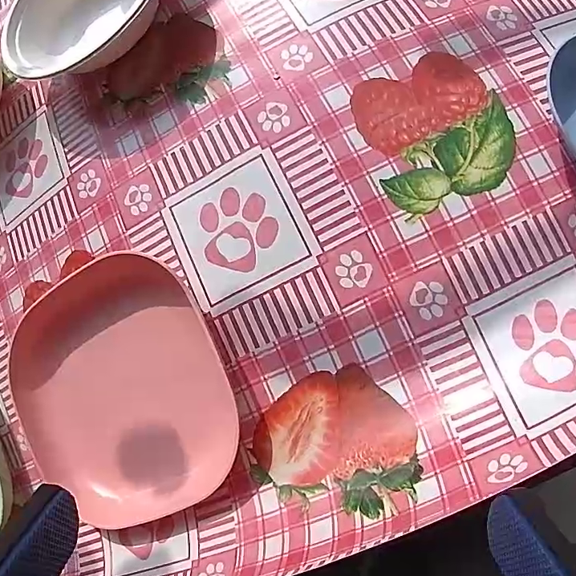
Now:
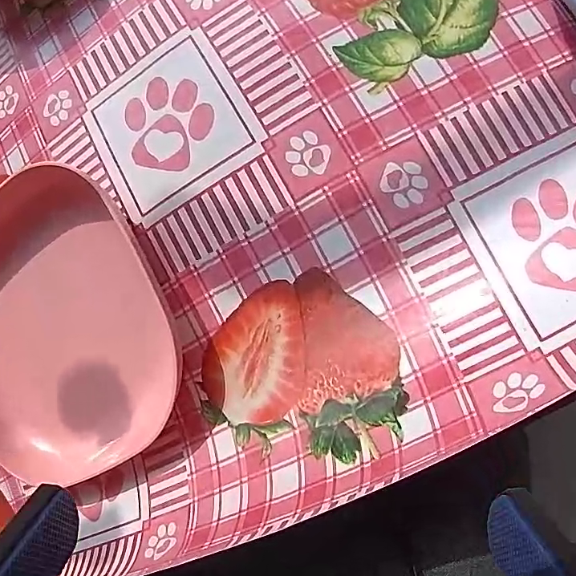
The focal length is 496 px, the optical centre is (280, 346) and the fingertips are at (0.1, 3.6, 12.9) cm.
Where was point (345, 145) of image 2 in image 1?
[384, 265]
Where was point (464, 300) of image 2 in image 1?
[469, 395]
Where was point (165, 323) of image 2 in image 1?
[228, 399]
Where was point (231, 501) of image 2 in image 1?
[274, 546]
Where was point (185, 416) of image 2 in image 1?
[235, 476]
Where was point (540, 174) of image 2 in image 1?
[537, 295]
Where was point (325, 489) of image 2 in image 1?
[354, 537]
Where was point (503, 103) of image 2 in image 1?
[512, 235]
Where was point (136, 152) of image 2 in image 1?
[209, 250]
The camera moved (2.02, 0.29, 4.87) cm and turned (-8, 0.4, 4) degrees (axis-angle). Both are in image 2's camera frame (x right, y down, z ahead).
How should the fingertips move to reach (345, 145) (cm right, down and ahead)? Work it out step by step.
In image 1: (384, 265)
Lens distortion: too large to triangulate
Depth by eye ≈ 18.6 cm
Right of the camera ≈ 2.6 cm
Down from the camera ≈ -8.0 cm
From the fingertips = (right, down, depth) − fingertips = (2.6, -8.0, 18.6) − (0.1, 3.6, 12.9) = (2.5, -11.6, 5.7) cm
If I closed now, would that point be between the fingertips? no
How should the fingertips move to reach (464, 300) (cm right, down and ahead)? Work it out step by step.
In image 1: (469, 395)
Lens distortion: too large to triangulate
Depth by eye ≈ 17.3 cm
Right of the camera ≈ 6.7 cm
Down from the camera ≈ -1.7 cm
From the fingertips = (right, down, depth) − fingertips = (6.7, -1.7, 17.3) − (0.1, 3.6, 12.9) = (6.6, -5.3, 4.4) cm
If I closed now, would that point be between the fingertips? no
